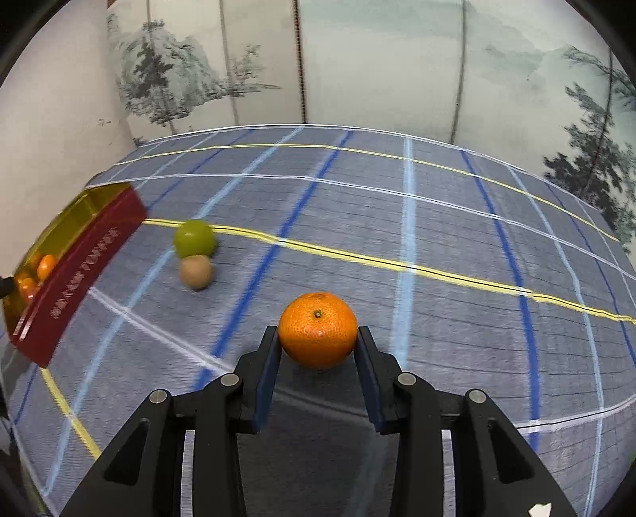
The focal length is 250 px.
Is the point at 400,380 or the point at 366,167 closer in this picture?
the point at 400,380

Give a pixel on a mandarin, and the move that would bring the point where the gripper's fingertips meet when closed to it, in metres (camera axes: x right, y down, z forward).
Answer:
(317, 330), offset (0.000, -0.010, -0.025)

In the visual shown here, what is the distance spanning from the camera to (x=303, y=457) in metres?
0.10

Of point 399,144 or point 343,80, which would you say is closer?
point 399,144

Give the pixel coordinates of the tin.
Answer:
(80, 271)

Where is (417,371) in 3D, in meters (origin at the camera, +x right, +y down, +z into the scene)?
(0.058, 0.058, 0.122)

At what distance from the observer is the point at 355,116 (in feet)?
2.20

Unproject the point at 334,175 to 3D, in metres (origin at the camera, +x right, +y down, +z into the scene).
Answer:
(0.022, -0.111, 0.272)

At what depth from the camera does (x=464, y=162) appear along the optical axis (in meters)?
0.31

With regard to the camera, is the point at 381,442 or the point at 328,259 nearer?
the point at 381,442

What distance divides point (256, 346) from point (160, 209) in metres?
0.23

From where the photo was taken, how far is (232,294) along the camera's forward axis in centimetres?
16.5

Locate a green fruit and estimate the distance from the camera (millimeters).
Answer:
(194, 239), 168 millimeters

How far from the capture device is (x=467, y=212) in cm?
22.0

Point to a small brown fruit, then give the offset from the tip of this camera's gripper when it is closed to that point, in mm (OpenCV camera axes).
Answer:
[195, 271], offset (-85, -35, 28)

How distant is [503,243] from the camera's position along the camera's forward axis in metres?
0.19

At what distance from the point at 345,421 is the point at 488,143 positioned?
0.82 meters

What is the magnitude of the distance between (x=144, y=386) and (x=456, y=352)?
0.657 ft

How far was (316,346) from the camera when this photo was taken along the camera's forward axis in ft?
0.34

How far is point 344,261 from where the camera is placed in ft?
0.59

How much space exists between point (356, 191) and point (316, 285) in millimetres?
131
